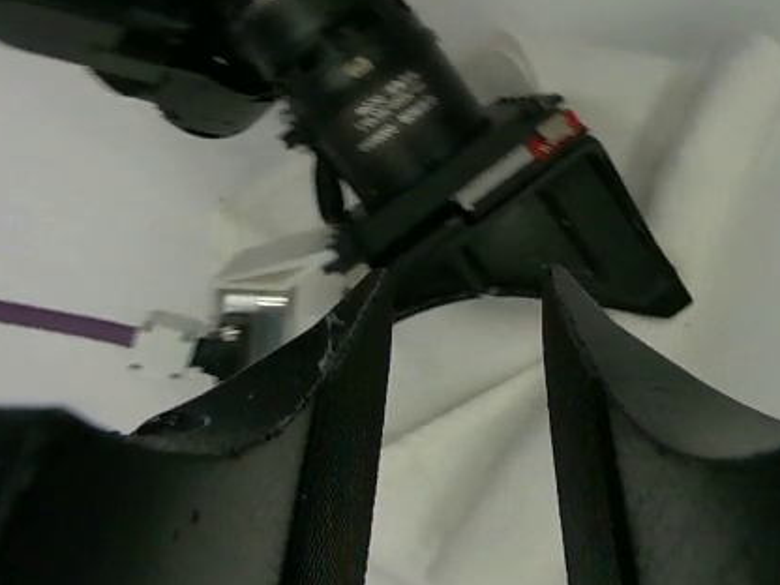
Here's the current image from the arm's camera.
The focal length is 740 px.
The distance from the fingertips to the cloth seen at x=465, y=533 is 0.192 metres.
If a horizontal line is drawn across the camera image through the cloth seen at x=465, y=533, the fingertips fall above it.
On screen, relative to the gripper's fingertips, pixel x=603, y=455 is lower.
